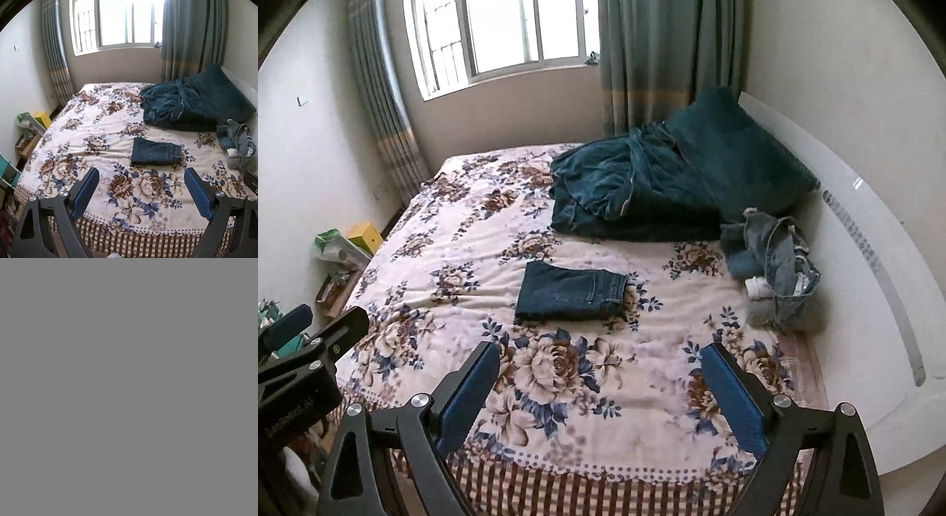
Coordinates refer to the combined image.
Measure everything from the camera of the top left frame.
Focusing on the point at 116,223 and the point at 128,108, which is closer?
the point at 116,223

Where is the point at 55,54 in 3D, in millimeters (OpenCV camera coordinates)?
(-1192, -1171, 1398)

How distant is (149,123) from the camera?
37.18 inches

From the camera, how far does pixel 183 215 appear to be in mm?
454

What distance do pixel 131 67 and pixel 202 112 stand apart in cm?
118.3

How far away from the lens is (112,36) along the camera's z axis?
1429 mm

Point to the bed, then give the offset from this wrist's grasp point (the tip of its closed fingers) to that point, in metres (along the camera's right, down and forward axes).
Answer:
(84,131), offset (-0.370, -0.025, 0.814)

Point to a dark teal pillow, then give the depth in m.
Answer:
(221, 93), 0.772 m

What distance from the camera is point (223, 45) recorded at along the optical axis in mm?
937

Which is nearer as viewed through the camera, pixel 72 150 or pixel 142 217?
pixel 142 217

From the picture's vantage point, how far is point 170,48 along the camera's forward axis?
120.6 centimetres

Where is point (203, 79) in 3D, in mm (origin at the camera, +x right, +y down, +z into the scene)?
(701, -488, 943)

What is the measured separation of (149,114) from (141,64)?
921 mm

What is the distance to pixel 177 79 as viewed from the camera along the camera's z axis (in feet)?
3.76

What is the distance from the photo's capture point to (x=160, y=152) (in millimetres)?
718

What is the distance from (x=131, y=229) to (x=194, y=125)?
82.3cm

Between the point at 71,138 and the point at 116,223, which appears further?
the point at 71,138

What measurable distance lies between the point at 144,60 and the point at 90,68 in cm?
82.6

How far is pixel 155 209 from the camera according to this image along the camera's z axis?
1.652ft
